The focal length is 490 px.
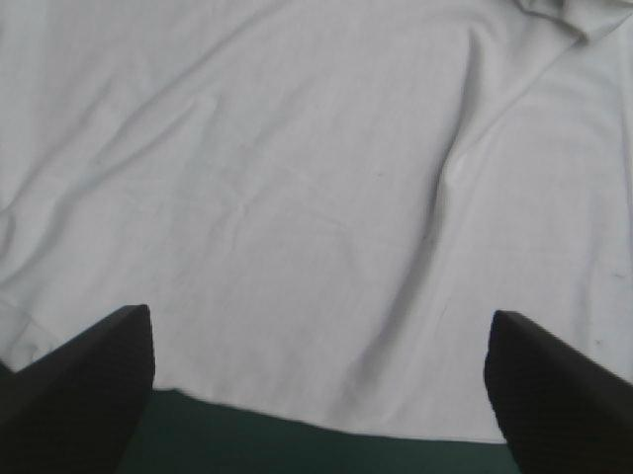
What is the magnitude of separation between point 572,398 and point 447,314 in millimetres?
258

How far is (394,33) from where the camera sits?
36.7 cm

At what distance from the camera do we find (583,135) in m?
0.354

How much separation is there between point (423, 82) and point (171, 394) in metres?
0.285

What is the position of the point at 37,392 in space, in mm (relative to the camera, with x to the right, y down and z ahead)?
(-45, 29, 80)

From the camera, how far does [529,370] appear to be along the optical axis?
101 mm

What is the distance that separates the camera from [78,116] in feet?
1.189

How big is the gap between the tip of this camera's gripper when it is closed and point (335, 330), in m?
0.223

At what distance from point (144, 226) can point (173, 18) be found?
16.0 centimetres

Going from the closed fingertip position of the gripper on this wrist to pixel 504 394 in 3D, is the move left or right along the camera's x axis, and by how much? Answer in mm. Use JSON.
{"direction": "right", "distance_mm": 41}

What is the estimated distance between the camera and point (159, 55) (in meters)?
0.368

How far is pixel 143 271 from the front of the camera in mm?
347

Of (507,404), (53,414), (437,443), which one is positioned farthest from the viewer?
(437,443)

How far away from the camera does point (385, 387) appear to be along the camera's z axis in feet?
1.093

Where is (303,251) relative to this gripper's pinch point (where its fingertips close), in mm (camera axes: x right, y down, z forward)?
(-10, -5, 225)

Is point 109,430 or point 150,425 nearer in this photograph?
point 109,430

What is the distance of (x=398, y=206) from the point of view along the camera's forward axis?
351 mm

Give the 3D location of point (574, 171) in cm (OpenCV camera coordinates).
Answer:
(18.4, -3.0, 35.1)

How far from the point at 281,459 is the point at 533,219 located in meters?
0.240

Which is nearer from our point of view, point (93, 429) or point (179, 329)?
point (93, 429)

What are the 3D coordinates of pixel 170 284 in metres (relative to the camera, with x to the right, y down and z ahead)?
(-0.102, 0.050, 0.345)

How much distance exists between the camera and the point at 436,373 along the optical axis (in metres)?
0.333

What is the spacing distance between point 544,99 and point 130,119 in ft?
0.995

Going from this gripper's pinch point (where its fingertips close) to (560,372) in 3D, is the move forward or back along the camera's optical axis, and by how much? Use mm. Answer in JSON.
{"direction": "back", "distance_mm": 32}

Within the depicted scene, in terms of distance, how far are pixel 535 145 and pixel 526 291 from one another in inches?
4.12

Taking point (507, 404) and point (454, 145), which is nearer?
point (507, 404)

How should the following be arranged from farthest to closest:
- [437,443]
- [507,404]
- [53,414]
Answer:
[437,443] > [507,404] > [53,414]
